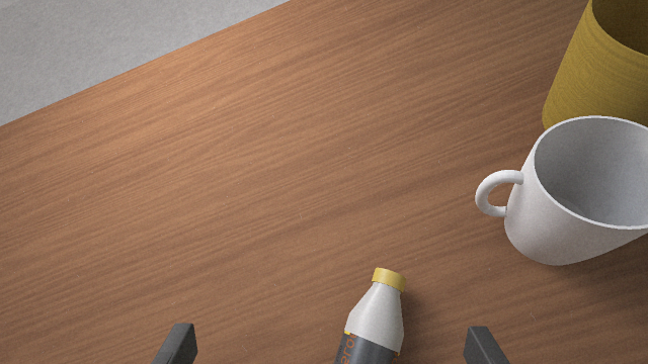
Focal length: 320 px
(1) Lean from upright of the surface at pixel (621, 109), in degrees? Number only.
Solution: 2
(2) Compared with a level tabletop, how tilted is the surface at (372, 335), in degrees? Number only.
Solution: 6
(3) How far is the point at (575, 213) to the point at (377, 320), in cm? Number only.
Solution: 16
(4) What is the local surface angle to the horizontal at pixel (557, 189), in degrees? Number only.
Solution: 82
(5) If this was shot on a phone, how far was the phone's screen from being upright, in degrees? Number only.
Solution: 58
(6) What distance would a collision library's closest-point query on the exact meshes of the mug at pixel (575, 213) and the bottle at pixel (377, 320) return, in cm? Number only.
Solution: 9
